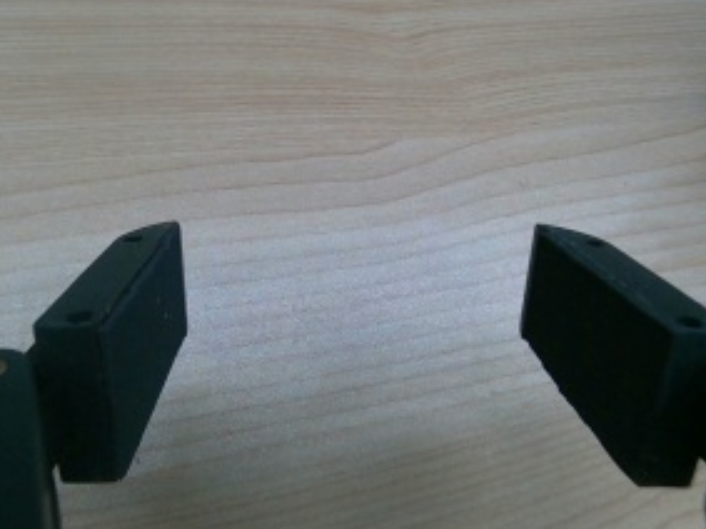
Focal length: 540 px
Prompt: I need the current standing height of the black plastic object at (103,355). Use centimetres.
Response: Approximately 5.0 centimetres

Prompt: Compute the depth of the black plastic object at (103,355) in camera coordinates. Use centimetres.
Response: Approximately 7.8 centimetres

